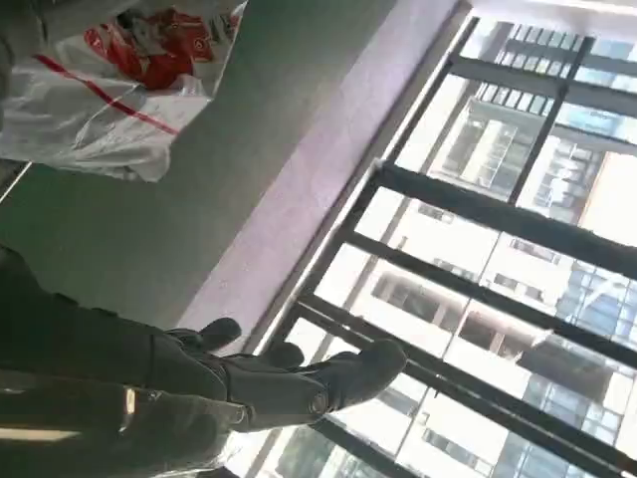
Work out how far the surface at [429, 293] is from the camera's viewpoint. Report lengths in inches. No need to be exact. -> Around 97 in.
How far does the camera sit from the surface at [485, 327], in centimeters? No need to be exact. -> It's 235 cm away.
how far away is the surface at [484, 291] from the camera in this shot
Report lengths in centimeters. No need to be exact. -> Estimated at 242 cm.
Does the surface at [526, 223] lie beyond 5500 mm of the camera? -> No
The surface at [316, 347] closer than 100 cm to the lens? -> No
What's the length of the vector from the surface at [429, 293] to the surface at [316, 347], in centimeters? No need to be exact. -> Roughly 71 cm in a straight line.
